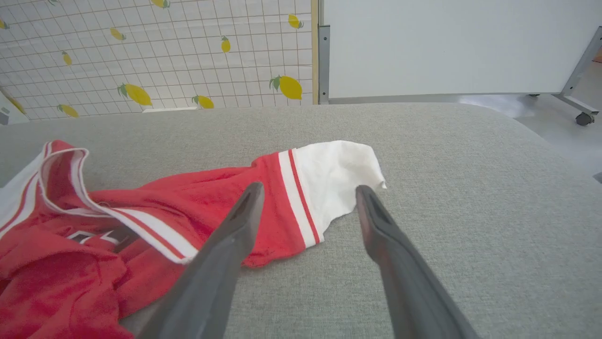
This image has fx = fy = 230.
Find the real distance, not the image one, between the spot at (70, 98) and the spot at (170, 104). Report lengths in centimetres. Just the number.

41.9

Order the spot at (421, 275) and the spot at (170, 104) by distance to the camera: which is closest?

spot at (421, 275)

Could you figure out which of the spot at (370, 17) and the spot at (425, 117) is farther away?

spot at (370, 17)

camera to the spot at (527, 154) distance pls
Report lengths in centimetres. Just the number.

26.9

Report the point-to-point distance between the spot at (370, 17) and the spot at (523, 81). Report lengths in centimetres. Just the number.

79.8

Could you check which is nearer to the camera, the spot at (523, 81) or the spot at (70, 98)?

spot at (70, 98)

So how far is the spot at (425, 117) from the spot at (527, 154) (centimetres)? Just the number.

13.0

